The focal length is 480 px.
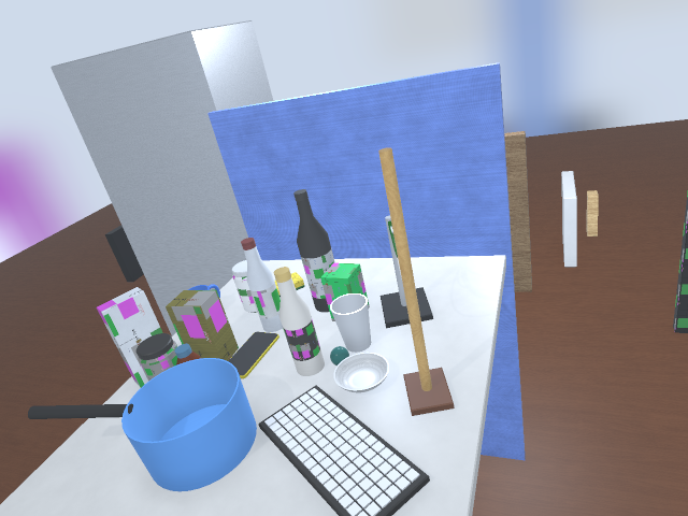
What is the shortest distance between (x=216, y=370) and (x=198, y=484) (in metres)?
0.20

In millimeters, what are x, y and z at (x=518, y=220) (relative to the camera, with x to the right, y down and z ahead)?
(844, -180, 2332)

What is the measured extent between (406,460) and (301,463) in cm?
16.9

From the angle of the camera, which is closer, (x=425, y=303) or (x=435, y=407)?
(x=435, y=407)

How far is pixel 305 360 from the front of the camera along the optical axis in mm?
965

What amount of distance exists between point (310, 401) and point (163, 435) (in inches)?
11.23

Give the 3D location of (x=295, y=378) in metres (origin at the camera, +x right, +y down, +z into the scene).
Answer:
(-0.100, 0.246, 0.985)

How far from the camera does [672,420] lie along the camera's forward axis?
165.1 centimetres

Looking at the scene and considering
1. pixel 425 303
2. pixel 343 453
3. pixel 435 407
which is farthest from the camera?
pixel 425 303

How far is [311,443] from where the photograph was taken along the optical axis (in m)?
0.80

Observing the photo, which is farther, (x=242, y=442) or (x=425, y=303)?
(x=425, y=303)

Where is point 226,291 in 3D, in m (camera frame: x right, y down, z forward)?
(-0.340, 0.098, 1.398)

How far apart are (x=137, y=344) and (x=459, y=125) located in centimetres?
89.5

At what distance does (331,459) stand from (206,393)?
31.1 centimetres

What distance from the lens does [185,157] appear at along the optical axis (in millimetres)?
1913

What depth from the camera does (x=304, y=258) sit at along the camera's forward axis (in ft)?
3.71

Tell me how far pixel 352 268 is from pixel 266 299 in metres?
0.21

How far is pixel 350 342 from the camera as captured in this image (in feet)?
3.30

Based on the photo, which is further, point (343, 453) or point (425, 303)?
point (425, 303)

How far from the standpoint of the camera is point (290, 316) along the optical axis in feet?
3.02

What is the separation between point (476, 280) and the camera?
1171mm

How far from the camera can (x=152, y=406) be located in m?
0.89

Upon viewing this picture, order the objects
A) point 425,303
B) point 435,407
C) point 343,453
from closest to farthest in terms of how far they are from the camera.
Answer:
point 343,453 → point 435,407 → point 425,303
